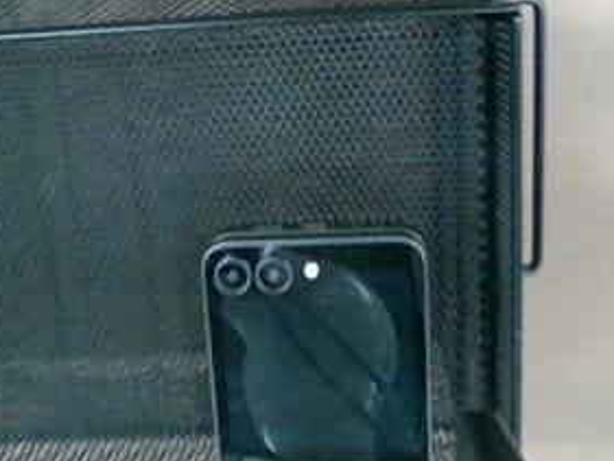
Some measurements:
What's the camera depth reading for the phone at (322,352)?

Depth: 11.0 inches.

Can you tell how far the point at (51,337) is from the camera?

I'd say 17.2 inches.

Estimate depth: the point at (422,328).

10.9 inches.

